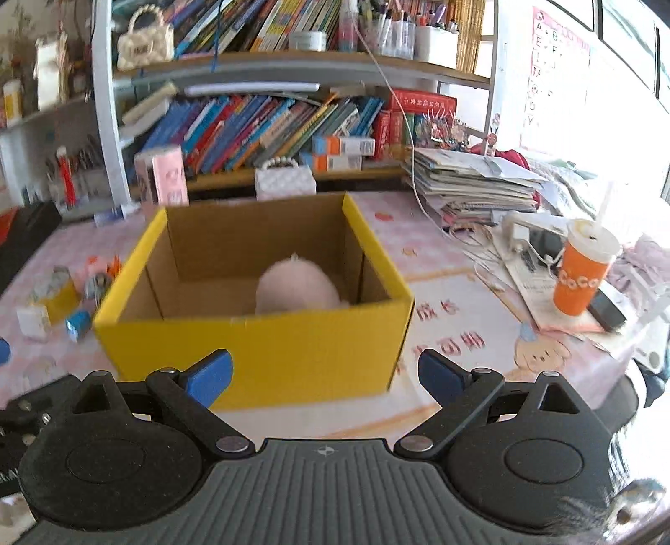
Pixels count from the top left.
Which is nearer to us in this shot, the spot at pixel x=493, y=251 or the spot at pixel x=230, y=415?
The spot at pixel x=230, y=415
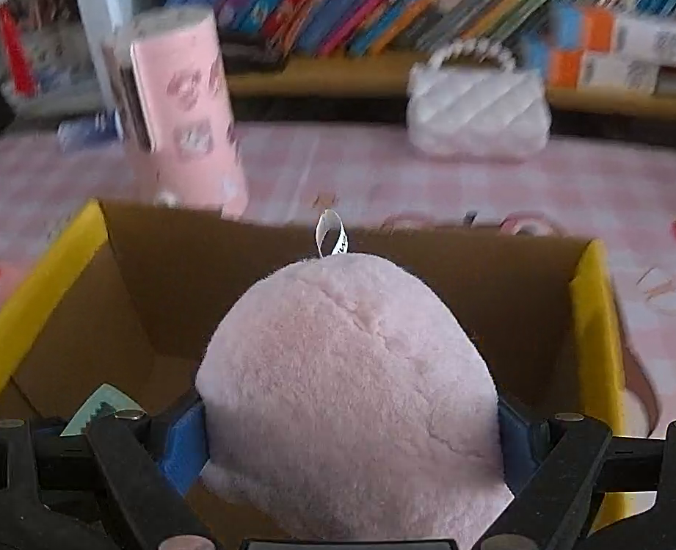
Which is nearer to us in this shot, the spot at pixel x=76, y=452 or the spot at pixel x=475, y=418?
The spot at pixel x=76, y=452
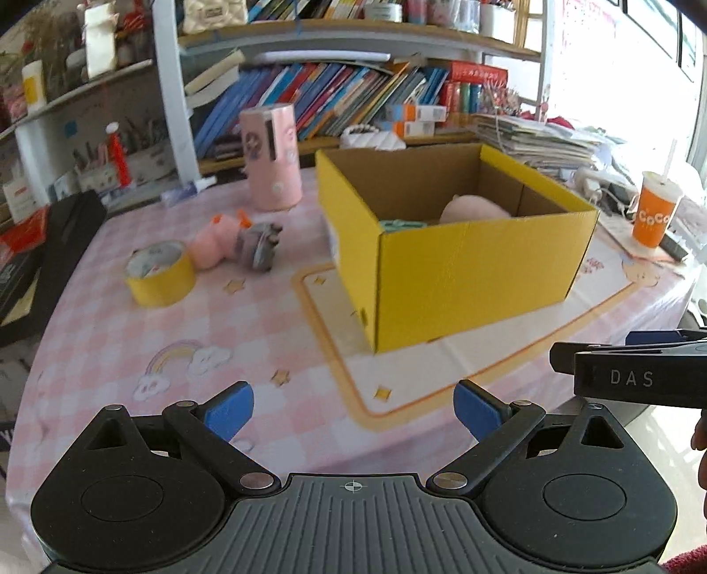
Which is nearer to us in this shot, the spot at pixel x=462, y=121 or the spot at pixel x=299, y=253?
The spot at pixel x=299, y=253
